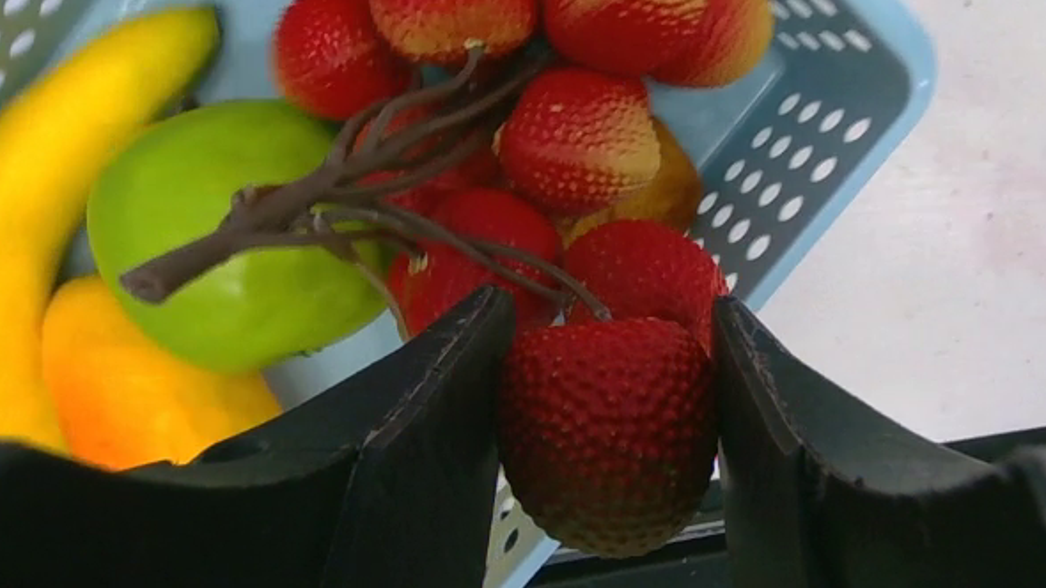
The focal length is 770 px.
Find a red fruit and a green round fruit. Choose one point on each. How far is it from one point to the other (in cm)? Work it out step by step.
Red fruit: pixel (605, 385), depth ≈ 11.2 cm
Green round fruit: pixel (282, 301), depth ≈ 21.0 cm
Offset across the image ≈ 9.3 cm
Depth offset = 21.0 − 11.2 = 9.8 cm
Straight-line distance = √(offset across the image² + depth offset²) = √(9.3² + 9.8²) = 13.5 cm
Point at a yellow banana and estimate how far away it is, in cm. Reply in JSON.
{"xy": [6, 216], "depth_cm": 21.6}
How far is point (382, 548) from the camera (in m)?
0.070
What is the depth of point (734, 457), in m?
0.086
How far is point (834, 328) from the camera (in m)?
0.322
